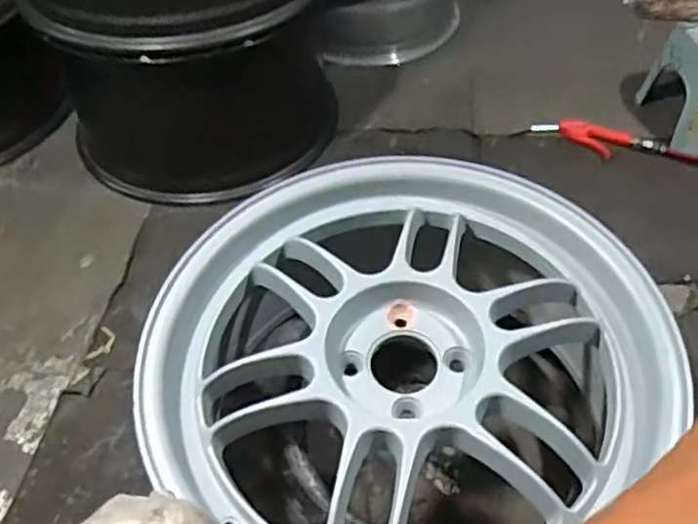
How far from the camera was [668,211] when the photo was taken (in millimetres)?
1193

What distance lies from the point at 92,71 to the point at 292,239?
28.57 inches

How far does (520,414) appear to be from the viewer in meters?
0.54

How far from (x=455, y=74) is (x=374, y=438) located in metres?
1.08

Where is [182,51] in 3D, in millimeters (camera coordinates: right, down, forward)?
(-258, -325, 996)

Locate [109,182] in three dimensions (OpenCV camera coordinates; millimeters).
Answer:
(-453, -151, 1219)

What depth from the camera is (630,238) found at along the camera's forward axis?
1232 millimetres

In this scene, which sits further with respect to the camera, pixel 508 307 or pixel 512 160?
pixel 512 160

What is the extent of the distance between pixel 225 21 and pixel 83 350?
56.3 cm

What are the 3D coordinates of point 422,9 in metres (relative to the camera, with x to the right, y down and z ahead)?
(0.174, -0.600, 1.531)

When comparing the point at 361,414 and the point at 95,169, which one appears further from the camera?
the point at 95,169

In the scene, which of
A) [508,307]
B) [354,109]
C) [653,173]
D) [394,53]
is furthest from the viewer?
[394,53]

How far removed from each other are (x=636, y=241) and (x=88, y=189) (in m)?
1.04

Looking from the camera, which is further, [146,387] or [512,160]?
[512,160]

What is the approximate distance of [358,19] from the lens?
4.831 feet

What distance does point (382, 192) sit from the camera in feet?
2.30

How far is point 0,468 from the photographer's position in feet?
2.90

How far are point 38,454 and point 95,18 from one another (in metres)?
0.67

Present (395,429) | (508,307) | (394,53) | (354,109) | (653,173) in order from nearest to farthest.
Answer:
(395,429)
(508,307)
(653,173)
(354,109)
(394,53)

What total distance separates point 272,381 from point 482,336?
0.757ft

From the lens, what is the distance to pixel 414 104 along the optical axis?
1348 millimetres

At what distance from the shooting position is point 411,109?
1.34 metres

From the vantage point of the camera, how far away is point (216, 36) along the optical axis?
1026 millimetres
